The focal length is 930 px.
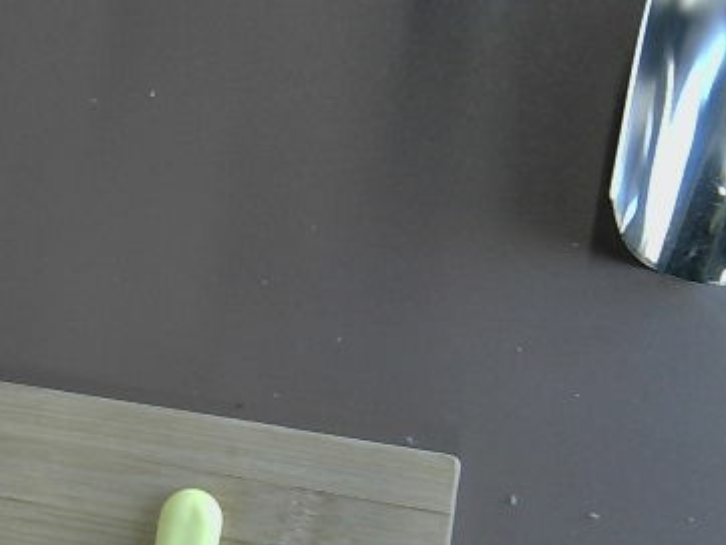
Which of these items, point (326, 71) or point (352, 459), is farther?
point (326, 71)

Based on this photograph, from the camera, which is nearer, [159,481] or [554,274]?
[159,481]

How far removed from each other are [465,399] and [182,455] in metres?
0.106

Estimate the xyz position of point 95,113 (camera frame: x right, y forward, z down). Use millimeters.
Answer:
(-107, 370, -64)

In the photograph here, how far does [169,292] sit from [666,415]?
190 mm

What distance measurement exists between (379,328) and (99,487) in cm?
11.9

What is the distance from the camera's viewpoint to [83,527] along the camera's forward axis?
0.327 m

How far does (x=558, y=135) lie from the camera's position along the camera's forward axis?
14.26 inches

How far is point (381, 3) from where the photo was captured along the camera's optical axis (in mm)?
373

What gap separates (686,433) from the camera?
1.123 ft

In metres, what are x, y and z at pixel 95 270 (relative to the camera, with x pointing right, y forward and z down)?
(-0.105, 0.359, -0.001)

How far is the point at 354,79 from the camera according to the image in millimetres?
368

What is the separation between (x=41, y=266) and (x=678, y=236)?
24.0 cm

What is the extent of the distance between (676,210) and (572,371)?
6.8 cm

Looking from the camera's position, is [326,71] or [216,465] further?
[326,71]

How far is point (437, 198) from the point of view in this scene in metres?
0.359

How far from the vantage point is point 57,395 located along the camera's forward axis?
336 mm

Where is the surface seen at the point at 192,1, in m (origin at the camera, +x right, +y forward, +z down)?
(-0.069, 0.376, -0.109)

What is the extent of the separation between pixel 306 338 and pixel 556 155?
0.117 m

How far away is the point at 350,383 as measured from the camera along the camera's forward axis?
34.9cm

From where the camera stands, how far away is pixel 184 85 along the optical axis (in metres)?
0.370
